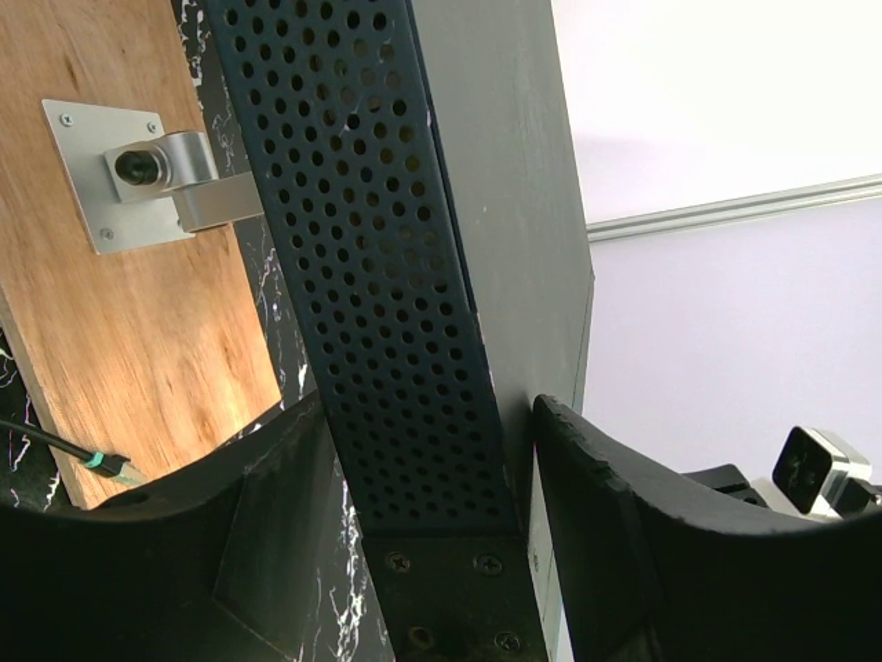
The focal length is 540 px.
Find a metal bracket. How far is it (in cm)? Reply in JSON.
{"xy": [148, 189], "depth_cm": 37.3}
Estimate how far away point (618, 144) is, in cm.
90.9
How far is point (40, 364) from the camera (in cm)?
31.7
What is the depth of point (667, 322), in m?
0.942
